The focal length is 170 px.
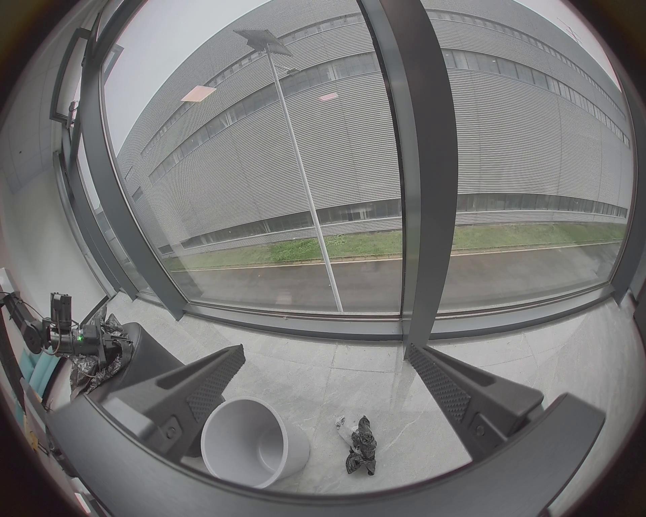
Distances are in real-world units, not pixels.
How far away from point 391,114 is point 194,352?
4.238ft

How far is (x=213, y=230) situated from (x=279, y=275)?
0.335m

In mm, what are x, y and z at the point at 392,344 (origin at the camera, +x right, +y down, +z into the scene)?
(270, 328, 609)

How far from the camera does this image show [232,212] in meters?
0.572

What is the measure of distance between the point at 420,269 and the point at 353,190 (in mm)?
260

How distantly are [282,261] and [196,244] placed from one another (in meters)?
0.465

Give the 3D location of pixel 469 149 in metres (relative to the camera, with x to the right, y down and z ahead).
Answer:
(0.354, -0.263, 0.297)

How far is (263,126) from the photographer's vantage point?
38.7cm

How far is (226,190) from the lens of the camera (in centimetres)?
52.5

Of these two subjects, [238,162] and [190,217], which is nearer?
[238,162]

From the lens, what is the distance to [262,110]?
0.363m

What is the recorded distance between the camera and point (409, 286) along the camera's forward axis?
44.4 centimetres

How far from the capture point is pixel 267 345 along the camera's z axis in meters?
0.739

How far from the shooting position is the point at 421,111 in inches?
7.16

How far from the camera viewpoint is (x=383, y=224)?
1.553 feet

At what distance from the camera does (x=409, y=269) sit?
0.425 metres

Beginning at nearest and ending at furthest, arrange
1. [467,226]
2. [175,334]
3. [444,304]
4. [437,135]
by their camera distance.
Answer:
1. [437,135]
2. [467,226]
3. [444,304]
4. [175,334]

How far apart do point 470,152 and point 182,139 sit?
888 mm

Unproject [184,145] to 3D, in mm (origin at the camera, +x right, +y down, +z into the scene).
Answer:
(-492, -406, 452)

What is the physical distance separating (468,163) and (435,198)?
233mm

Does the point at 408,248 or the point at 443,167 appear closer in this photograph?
the point at 443,167

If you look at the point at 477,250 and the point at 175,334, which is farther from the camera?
the point at 175,334

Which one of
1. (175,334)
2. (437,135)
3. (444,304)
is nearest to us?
(437,135)
